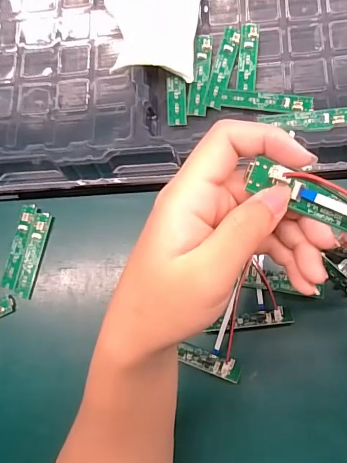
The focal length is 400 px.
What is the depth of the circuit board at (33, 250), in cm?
39.7
